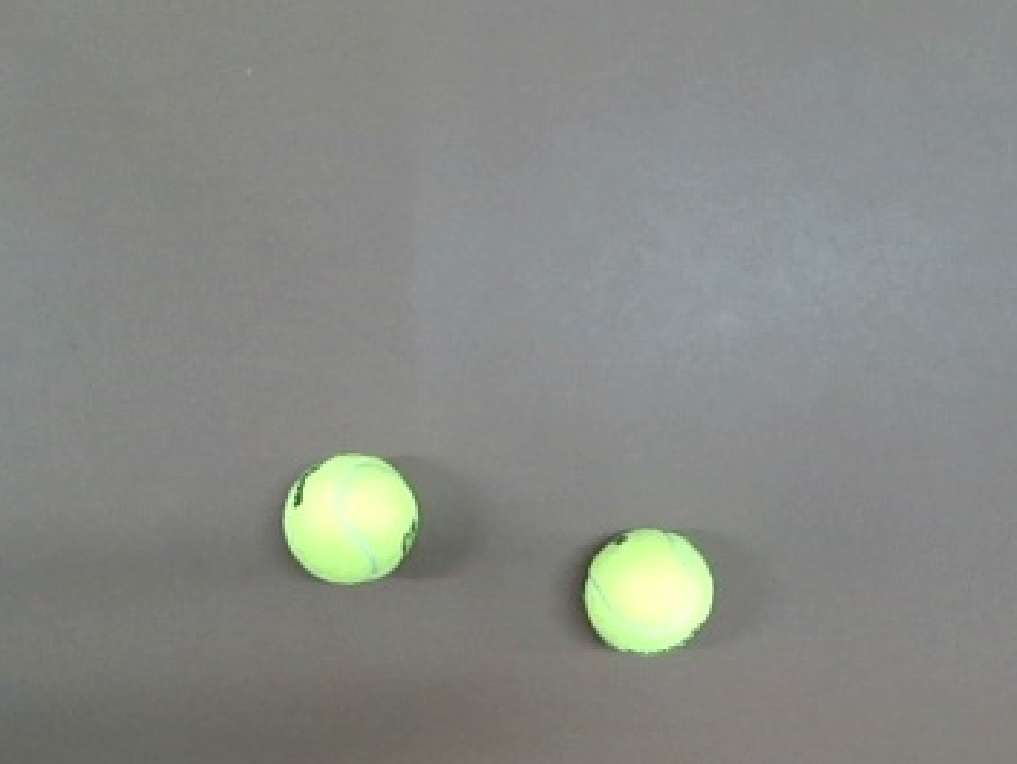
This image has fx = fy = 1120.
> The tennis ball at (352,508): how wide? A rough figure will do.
About 0.07 meters
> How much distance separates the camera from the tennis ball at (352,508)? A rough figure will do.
About 0.55 meters
